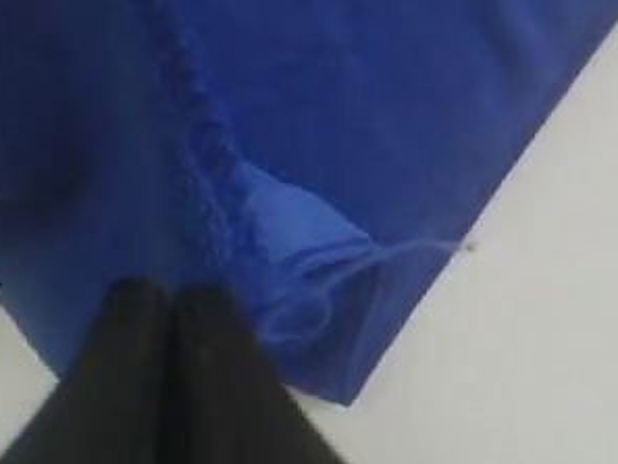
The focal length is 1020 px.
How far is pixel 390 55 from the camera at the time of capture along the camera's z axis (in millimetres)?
421

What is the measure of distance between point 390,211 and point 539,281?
0.061 metres

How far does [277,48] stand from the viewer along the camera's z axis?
0.418 m

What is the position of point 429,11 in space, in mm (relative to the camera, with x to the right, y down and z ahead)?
(50, -90, 424)

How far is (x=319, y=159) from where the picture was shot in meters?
0.414

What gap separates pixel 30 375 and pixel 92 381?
0.324 m

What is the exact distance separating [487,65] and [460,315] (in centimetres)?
10.0

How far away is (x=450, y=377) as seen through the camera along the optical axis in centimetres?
41.0

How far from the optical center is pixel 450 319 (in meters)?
0.413

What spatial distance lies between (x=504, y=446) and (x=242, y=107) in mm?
160

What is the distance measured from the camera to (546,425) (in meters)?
0.411

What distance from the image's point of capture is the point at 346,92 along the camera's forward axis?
1.371 feet

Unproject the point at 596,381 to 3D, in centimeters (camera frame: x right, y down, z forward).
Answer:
(10.4, 5.4, 41.4)

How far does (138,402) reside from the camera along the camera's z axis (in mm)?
90

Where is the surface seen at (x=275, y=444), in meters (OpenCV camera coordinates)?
(-0.003, 0.017, 0.086)

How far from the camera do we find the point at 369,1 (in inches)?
16.61

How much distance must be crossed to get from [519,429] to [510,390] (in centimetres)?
1.4
